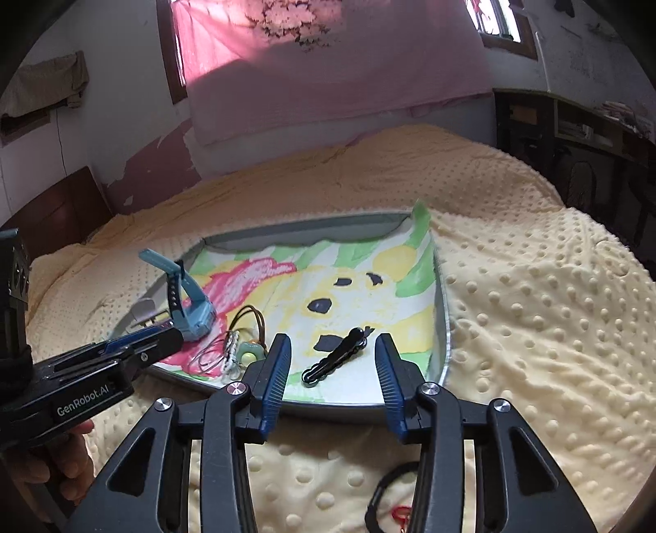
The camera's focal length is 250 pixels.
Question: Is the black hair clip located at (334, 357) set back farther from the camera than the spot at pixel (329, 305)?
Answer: no

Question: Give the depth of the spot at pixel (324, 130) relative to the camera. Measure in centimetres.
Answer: I'd estimate 92.5 cm.

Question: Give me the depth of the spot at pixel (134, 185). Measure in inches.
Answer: 44.8 in.

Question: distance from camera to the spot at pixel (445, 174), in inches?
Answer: 17.2 in from the camera.

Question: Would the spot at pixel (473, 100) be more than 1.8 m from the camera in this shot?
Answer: no

